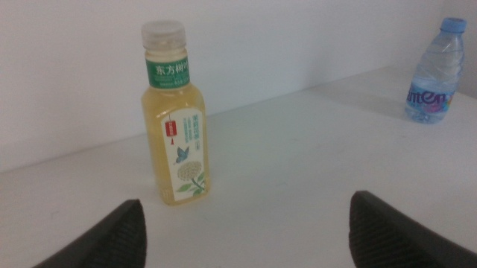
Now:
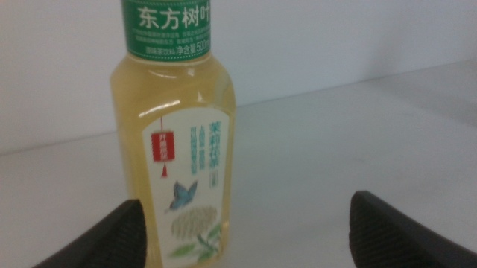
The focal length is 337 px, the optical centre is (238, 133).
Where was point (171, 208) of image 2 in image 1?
[176, 162]
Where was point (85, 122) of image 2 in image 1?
[114, 130]
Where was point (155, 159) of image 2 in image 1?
[167, 135]
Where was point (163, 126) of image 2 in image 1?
[170, 118]
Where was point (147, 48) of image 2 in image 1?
[160, 83]
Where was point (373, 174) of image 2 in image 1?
[302, 147]
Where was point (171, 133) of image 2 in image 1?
[174, 121]
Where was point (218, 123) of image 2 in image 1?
[197, 115]
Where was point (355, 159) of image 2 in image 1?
[293, 139]
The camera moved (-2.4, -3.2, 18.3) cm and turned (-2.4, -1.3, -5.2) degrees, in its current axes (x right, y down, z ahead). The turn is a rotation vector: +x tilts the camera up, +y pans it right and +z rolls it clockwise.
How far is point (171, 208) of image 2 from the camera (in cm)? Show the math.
In image 1: (176, 162)
Lens distortion: small
With the camera's turn undone = (176, 162) rotated by (2.4, 1.3, 5.2) degrees = (182, 142)
Parallax in y = 142 - 208 = -66 px
Pixels from centre = 142 - 133 = 9 px
Depth = (focal length · move down - pixels from centre · move ahead) / parallax = (337 · (-3.2) - 9 · 18.3) / (-66) = (-1078.4 - 164.7) / (-66) = -1243.1 / (-66) = 18.8 cm
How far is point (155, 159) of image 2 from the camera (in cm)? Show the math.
In image 1: (167, 135)
Lens distortion: small
With the camera's turn undone = (167, 135) rotated by (2.4, 1.3, 5.2) degrees = (176, 115)
Parallax in y = 115 - 159 = -44 px
Pixels from centre = 115 - 133 = -18 px
Depth = (focal length · move down - pixels from centre · move ahead) / parallax = (337 · (-3.2) - (-18) · 18.3) / (-44) = (-1078.4 - (-329.4)) / (-44) = -749 / (-44) = 17.0 cm
